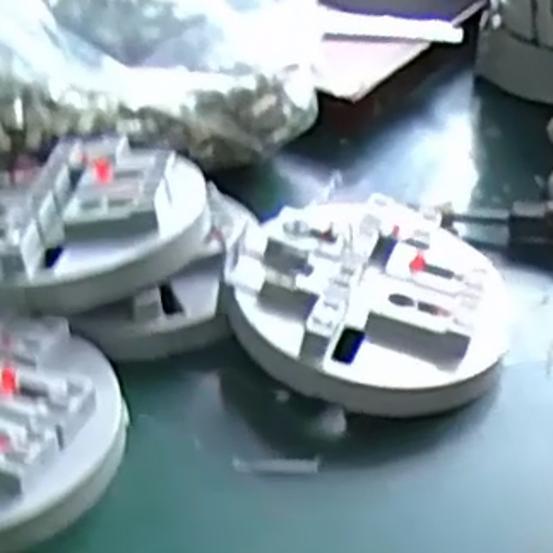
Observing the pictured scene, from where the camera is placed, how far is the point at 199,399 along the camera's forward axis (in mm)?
367

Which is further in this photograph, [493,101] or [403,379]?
[493,101]

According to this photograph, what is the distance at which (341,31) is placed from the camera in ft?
1.84

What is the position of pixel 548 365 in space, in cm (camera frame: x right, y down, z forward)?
(10.0, 3.3, 38.7)

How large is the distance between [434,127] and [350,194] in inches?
3.82

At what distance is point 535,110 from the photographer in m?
0.55

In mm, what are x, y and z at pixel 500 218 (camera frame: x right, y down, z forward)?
(96, -25, 454)

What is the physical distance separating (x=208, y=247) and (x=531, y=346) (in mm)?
129

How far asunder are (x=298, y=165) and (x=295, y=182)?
14mm

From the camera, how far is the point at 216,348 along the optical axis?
0.39 meters

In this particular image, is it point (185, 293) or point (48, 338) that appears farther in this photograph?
point (185, 293)

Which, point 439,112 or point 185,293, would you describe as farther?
point 439,112

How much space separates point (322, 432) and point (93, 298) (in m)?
0.09

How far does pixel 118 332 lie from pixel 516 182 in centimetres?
21.2

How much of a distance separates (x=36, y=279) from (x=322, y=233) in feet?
0.35

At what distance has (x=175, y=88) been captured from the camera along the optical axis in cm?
45.6

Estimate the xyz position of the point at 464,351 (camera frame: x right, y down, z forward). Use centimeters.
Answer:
(6.4, 2.6, 36.0)

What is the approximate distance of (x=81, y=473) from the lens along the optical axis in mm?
324

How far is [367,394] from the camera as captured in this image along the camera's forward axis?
351 millimetres

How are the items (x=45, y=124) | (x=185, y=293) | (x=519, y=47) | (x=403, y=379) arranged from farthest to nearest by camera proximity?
1. (x=519, y=47)
2. (x=45, y=124)
3. (x=185, y=293)
4. (x=403, y=379)

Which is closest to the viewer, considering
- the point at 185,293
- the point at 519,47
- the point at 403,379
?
the point at 403,379

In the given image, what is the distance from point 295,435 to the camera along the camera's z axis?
14.16 inches

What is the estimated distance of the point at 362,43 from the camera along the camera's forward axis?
55.8 centimetres
